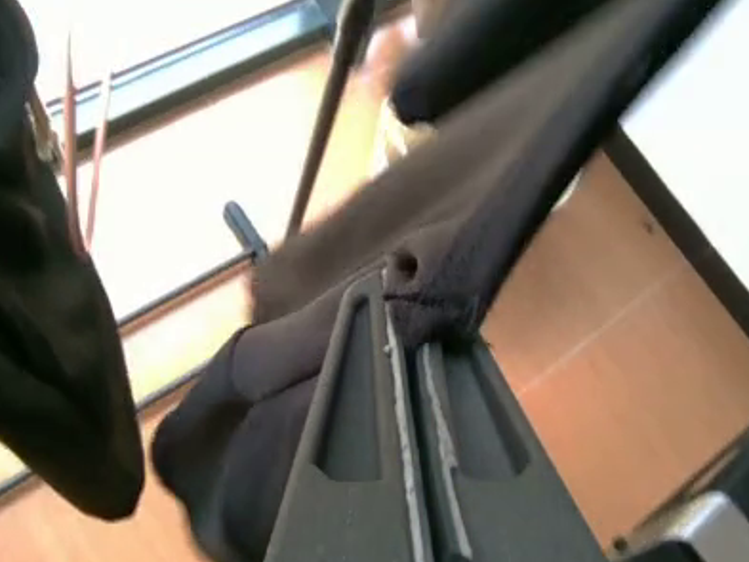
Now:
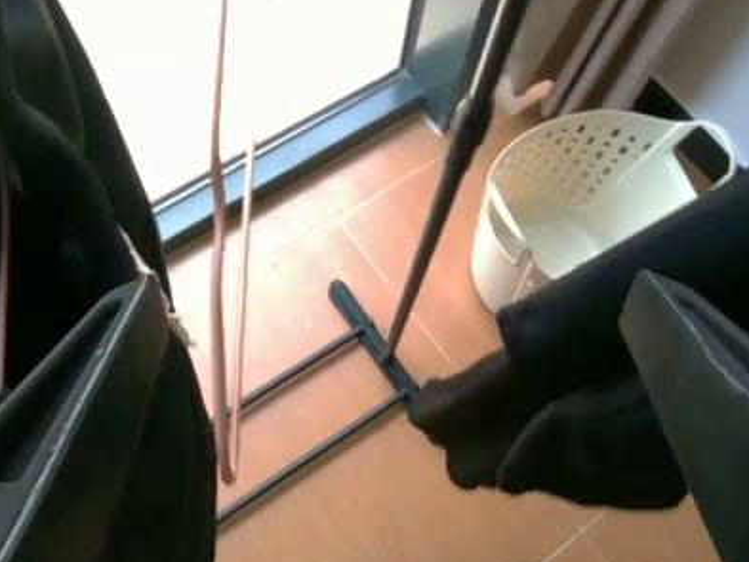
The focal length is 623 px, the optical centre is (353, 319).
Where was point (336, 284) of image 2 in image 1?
[231, 205]
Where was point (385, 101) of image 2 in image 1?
[292, 26]
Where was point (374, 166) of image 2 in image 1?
[279, 90]
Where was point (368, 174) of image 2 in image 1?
[273, 97]
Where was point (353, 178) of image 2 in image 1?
[255, 100]
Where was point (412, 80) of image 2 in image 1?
[319, 8]
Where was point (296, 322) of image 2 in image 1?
[189, 240]
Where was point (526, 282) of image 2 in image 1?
hidden
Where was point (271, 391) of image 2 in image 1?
[160, 306]
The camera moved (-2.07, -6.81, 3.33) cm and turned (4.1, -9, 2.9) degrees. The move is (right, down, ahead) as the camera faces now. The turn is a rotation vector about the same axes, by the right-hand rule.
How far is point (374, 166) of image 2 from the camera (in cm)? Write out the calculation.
Match in image 1: (279, 90)
Lens distortion: small
Without the rotation = (279, 90) rotated by (-4.1, 9, -2.9) degrees = (368, 142)
Shift in y = 142 − 166 = -24 px
Pixels from centre = 142 − 319 = -177 px
Depth = (focal length × move down − pixels from centre × move ahead) ÷ shift = (623 × (-6.81) − (-177) × 3.33) ÷ (-24) = (-4242.63 − (-589.41)) ÷ (-24) = -3653.22 ÷ (-24) = 152.2 cm
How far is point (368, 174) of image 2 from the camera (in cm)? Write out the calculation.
Match in image 1: (273, 97)
Lens distortion: small
Without the rotation = (273, 97) rotated by (-4.1, 9, -2.9) degrees = (362, 150)
Shift in y = 150 − 174 = -24 px
Pixels from centre = 150 − 319 = -169 px
Depth = (focal length × move down − pixels from centre × move ahead) ÷ shift = (623 × (-6.81) − (-169) × 3.33) ÷ (-24) = (-4242.63 − (-562.77)) ÷ (-24) = -3679.86 ÷ (-24) = 153.3 cm
